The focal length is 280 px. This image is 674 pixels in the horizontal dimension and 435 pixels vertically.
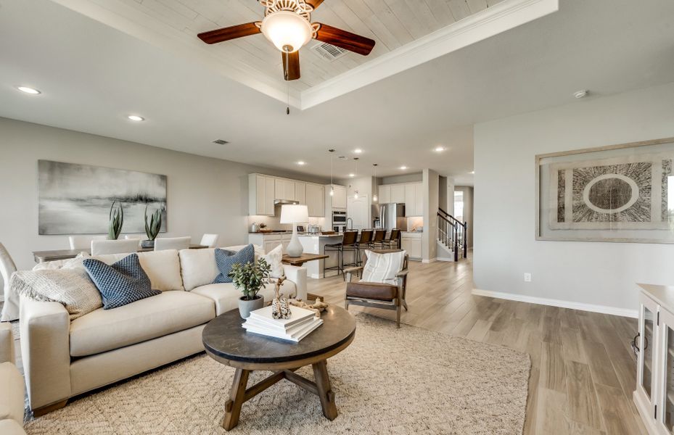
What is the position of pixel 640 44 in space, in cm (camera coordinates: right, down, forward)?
(263, -149, 240)

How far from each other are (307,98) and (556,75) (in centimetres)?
273

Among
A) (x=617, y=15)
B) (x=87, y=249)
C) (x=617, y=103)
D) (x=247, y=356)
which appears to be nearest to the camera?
(x=247, y=356)

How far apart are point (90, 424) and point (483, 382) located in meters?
2.45

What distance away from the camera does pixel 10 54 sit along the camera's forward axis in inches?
97.7

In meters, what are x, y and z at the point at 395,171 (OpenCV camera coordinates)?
(1.75, -1.37, 8.29)

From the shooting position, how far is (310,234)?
6.14m

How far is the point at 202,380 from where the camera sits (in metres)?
1.99

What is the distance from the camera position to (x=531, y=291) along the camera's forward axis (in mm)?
3857

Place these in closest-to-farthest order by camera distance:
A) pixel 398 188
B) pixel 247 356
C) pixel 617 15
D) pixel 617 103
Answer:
pixel 247 356 → pixel 617 15 → pixel 617 103 → pixel 398 188

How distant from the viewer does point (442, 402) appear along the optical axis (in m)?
1.75

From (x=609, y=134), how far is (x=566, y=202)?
0.90 meters

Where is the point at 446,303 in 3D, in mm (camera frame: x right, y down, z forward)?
(1532, 1202, 3889)

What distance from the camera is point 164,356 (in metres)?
2.12

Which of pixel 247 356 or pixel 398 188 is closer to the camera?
pixel 247 356

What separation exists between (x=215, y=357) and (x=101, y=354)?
106 cm

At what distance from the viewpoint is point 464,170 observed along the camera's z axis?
8039mm

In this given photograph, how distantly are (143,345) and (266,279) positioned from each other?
120cm

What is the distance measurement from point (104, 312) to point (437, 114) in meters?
4.17

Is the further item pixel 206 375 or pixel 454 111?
pixel 454 111

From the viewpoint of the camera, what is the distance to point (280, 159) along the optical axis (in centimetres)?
675

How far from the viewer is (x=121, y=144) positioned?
5.06 m

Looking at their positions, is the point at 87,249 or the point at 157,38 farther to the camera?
the point at 87,249
